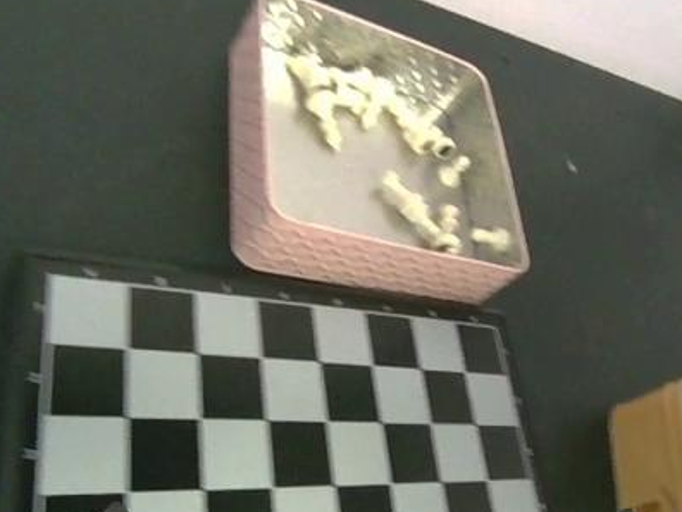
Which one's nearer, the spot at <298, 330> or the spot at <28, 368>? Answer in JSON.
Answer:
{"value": "spot at <28, 368>"}
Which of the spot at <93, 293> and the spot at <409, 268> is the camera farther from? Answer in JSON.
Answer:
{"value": "spot at <409, 268>"}
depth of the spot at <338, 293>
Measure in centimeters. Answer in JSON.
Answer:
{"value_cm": 37.0}
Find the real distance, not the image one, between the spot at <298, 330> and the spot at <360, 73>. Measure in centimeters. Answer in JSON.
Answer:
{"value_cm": 20.9}
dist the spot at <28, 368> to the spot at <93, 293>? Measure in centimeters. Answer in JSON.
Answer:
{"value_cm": 4.4}
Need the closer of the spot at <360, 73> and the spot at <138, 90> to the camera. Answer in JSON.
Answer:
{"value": "spot at <138, 90>"}
